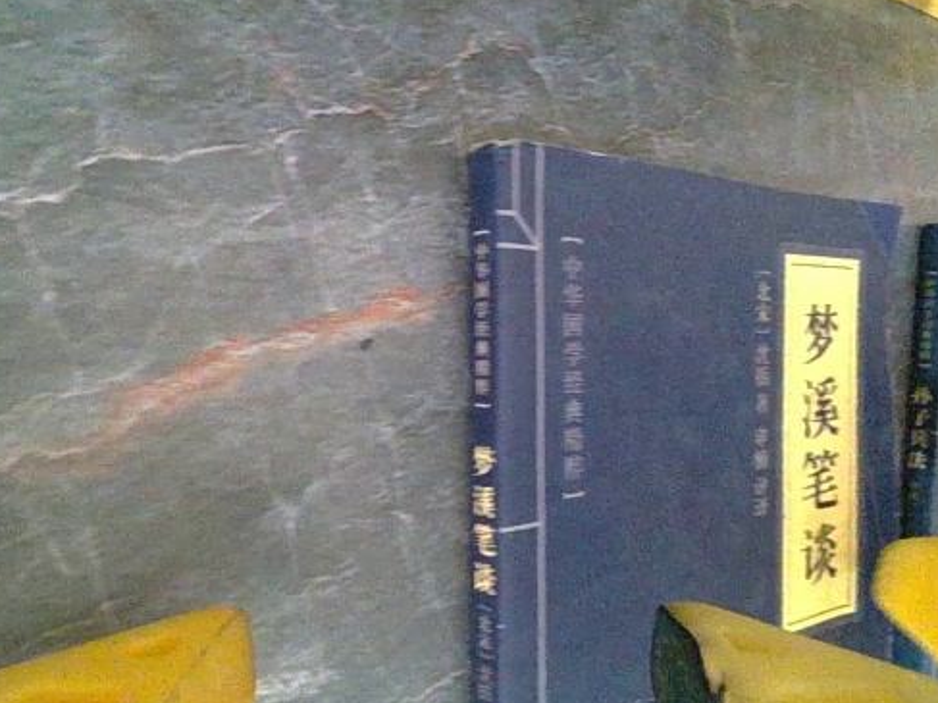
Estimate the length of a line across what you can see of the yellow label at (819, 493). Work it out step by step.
Real span ≈ 9.1 cm
Endpoints: (819, 623), (821, 257)
Span in the image = √((821 − 819)² + (623 − 257)²) = 366 px
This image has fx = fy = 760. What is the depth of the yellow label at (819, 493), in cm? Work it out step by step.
Depth = focal length × real span / span in the image = 760 × 9.1 / 366 = 18.9 cm
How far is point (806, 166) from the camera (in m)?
0.203
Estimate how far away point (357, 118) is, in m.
0.121
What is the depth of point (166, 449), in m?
0.104
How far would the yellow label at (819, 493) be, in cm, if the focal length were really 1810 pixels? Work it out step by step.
Depth = focal length × real span / span in the image = 1810 × 9.1 / 366 = 45.0 cm
